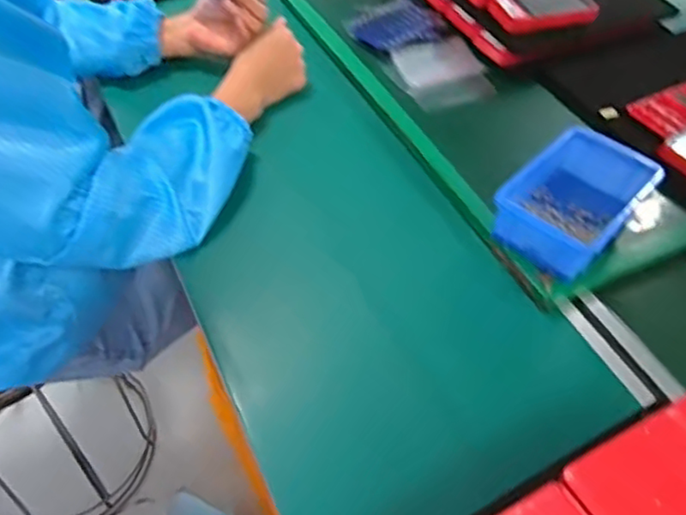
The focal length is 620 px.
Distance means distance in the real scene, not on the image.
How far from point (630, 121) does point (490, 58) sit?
0.182 meters

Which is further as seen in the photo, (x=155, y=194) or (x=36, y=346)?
(x=36, y=346)

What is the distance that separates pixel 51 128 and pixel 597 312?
0.486 meters

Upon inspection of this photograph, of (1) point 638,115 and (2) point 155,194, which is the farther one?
(1) point 638,115

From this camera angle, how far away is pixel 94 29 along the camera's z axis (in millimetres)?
752

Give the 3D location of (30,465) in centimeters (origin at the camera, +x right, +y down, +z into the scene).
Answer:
(-64.2, 42.7, 122.0)

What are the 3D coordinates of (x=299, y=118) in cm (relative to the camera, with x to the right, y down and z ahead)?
(-4.9, -15.6, 69.6)

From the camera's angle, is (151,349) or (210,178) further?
(151,349)

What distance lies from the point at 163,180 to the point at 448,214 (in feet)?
0.907

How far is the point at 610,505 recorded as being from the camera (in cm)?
37.9

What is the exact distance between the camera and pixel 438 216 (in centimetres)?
61.5

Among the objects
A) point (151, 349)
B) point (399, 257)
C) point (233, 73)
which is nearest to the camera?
point (399, 257)

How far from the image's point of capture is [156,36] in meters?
0.755

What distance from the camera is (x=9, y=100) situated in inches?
17.30

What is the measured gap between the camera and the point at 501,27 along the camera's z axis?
2.578 ft

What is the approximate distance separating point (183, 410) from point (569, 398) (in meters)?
0.920

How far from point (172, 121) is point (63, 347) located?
0.290 meters

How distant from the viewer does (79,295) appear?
2.219ft

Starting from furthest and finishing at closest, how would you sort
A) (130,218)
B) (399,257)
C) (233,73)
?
(233,73) > (399,257) > (130,218)

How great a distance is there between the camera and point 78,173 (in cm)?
48.5

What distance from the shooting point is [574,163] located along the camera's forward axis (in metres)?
0.638

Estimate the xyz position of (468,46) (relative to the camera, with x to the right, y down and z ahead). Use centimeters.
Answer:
(15.9, -26.9, 80.8)

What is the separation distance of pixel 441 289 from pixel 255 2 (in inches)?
15.49
